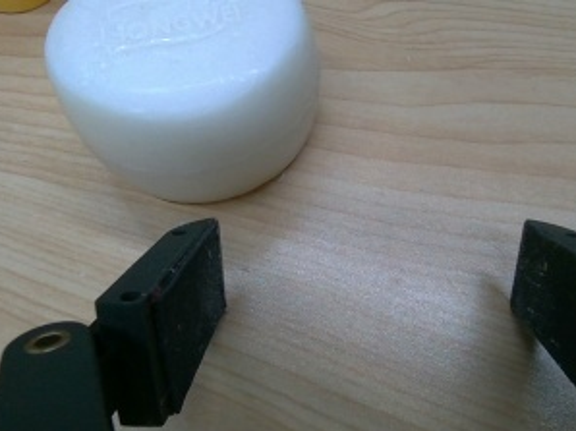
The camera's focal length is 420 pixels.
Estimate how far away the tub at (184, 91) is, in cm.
9.8
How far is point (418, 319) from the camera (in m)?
0.103
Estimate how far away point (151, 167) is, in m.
0.099
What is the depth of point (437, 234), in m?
0.114
